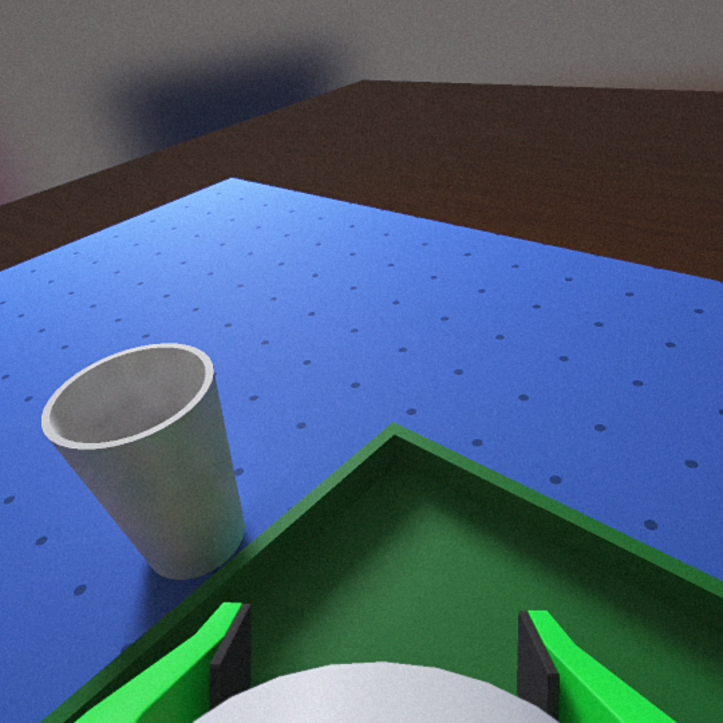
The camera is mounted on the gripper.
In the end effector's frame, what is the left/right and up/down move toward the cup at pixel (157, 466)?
left by 8.2 cm / up by 2.7 cm

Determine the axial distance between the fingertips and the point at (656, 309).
about 25.1 cm

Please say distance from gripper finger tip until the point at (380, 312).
about 30.3 cm

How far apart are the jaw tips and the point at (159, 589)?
about 15.3 cm

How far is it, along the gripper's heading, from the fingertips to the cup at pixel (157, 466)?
about 7.3 cm

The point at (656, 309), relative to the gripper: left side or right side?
right

